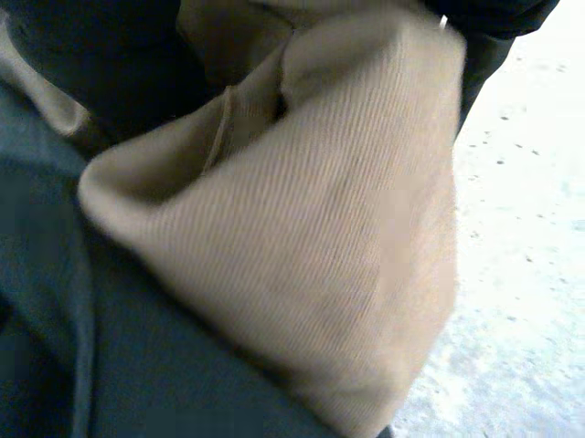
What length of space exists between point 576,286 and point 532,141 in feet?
0.697

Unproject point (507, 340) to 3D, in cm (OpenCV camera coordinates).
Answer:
(28.8, 16.5, 47.0)

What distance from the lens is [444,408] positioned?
45.9 centimetres

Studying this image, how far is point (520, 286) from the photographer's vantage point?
1.586ft

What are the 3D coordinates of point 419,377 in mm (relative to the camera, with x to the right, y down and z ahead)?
(170, 212, 470)

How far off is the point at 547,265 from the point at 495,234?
0.250 feet

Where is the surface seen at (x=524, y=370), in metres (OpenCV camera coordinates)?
(0.303, 0.199, 0.460)

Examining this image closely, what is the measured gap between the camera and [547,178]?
0.513 meters

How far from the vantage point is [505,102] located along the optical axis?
54.5 cm

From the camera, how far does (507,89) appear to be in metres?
0.549

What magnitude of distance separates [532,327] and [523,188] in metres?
0.192

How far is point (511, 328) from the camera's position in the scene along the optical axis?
0.473m

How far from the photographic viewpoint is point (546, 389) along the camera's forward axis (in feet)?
1.488

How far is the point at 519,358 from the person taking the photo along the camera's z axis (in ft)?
1.522

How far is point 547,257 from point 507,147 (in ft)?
0.548

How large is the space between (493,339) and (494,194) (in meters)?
0.201

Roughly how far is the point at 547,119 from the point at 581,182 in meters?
0.106

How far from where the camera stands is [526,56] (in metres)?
0.559
